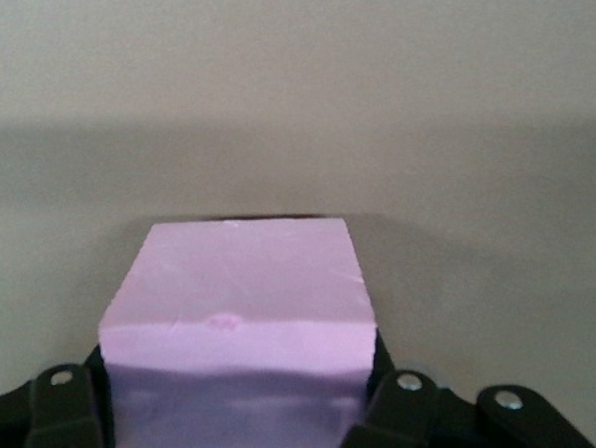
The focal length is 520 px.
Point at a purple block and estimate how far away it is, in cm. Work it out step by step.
Location: (237, 330)
Edge pixels: (101, 342), (374, 342)
Size in pixels = 374 - 101 = 273 px
True size ≈ 6.4 cm
Depth = focal length · true size / size in pixels = 520 · 6.4 / 273 = 12.2 cm
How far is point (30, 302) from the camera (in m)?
0.207
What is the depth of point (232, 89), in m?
0.180
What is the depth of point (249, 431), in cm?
12.7
